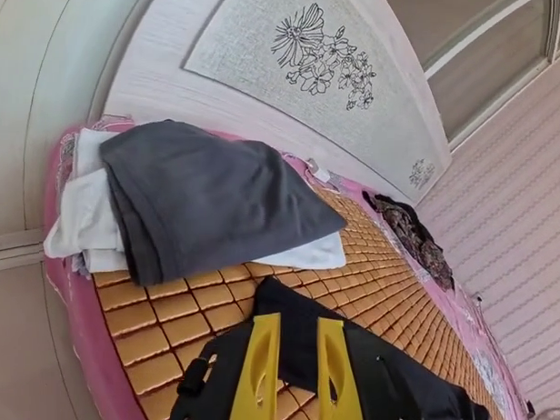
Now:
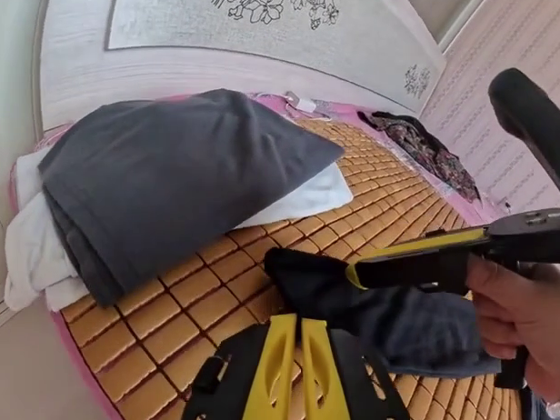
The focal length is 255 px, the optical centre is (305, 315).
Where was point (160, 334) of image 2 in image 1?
[178, 322]
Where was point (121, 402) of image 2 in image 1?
[130, 367]
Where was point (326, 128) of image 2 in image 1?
[334, 200]
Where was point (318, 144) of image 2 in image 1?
[329, 213]
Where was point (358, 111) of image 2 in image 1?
[363, 191]
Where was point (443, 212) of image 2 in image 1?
[417, 294]
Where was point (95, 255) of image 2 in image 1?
[148, 241]
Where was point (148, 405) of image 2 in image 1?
[155, 376]
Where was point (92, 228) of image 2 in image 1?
[150, 219]
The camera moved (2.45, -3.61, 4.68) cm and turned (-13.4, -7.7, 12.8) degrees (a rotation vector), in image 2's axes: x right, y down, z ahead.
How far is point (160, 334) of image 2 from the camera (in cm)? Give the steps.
Match in image 1: (178, 322)
Lens distortion: too large to triangulate
Estimated depth ≈ 17.5 cm
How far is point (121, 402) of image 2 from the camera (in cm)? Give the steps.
Match in image 1: (130, 367)
Lens distortion: too large to triangulate
Estimated depth ≈ 14.2 cm
